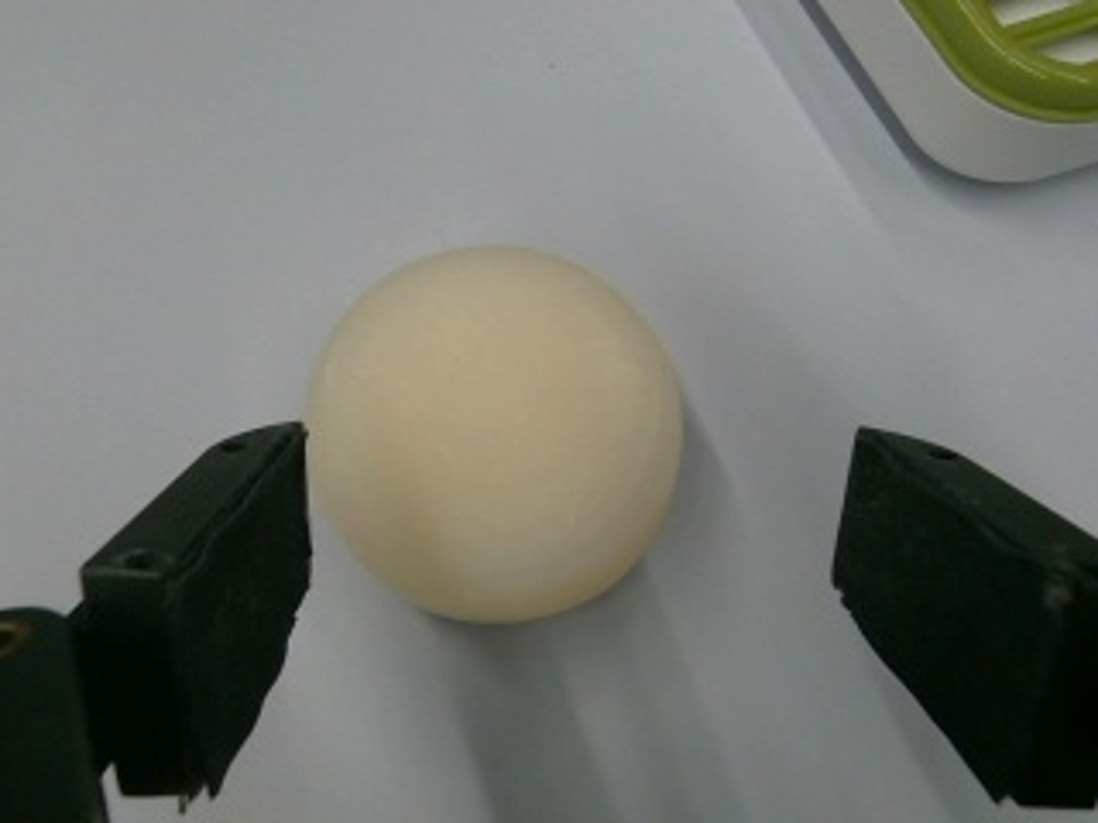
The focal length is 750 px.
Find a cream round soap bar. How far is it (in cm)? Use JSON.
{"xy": [499, 406], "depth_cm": 11.9}
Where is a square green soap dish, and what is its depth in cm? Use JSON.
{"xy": [1034, 87], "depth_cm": 14.5}
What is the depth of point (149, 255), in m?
0.176
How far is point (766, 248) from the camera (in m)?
0.171
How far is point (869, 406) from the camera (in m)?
0.156
